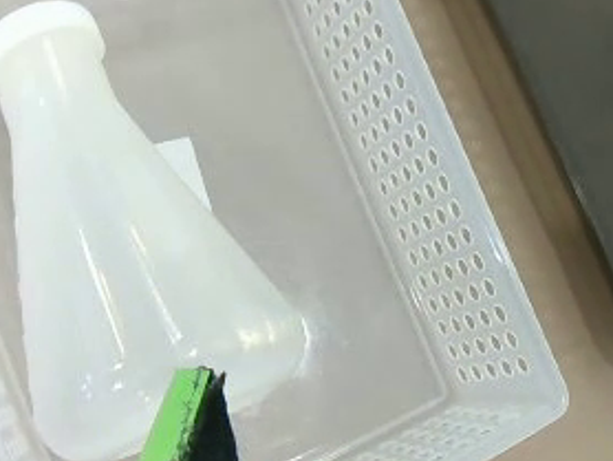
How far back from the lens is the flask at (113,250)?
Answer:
0.272 metres
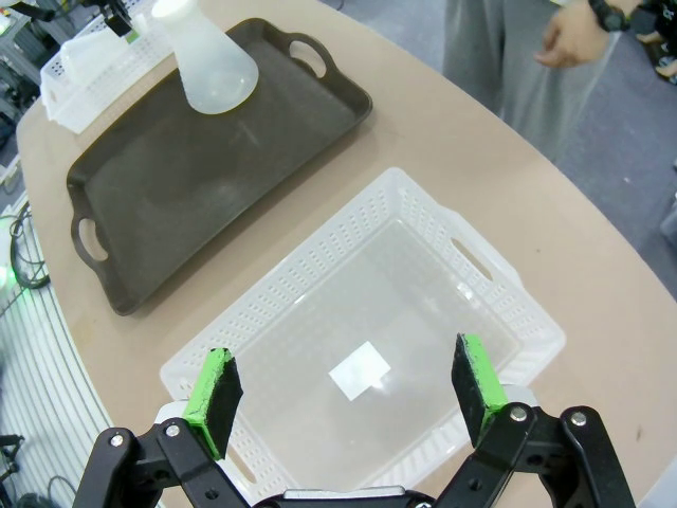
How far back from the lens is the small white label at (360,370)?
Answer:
0.363 metres
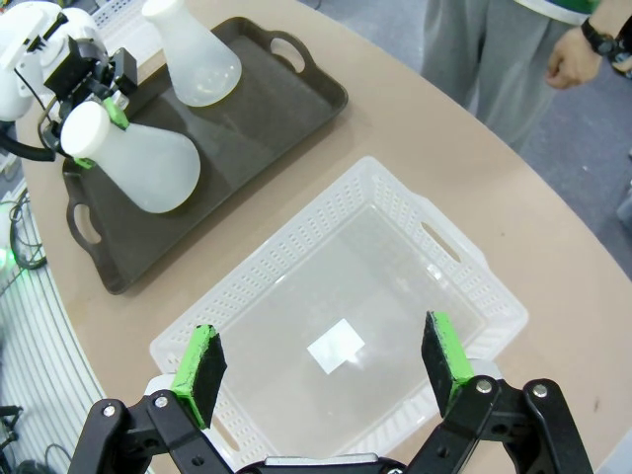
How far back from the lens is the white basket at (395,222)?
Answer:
0.380 metres
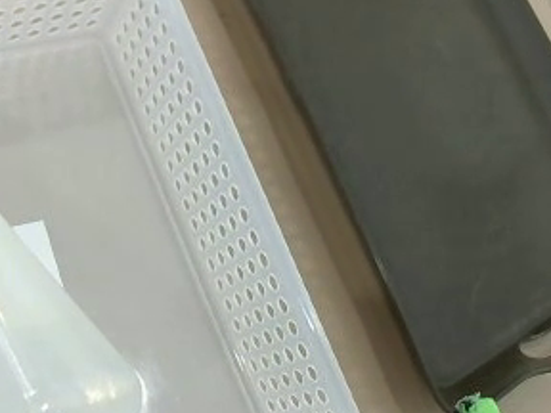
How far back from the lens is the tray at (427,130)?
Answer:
0.494 metres
